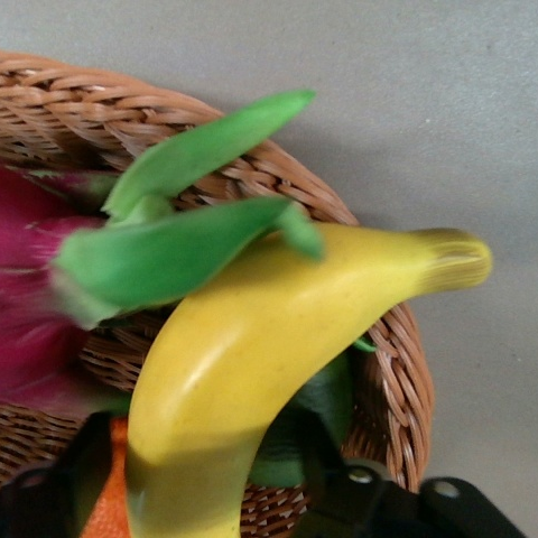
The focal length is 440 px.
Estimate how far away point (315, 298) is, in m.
0.104
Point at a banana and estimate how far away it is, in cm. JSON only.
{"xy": [247, 339], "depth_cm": 10.4}
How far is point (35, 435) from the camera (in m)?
0.262
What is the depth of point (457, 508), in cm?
9.5
